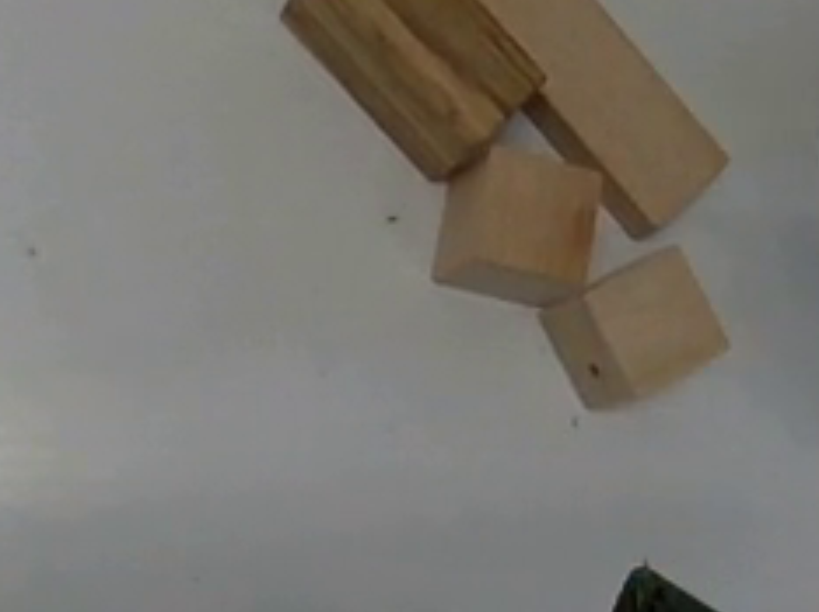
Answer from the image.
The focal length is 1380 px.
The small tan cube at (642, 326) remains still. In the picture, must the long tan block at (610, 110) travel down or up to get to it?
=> Down
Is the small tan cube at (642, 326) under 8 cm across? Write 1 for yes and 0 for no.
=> 1
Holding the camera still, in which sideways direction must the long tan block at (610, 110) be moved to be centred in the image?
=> Left
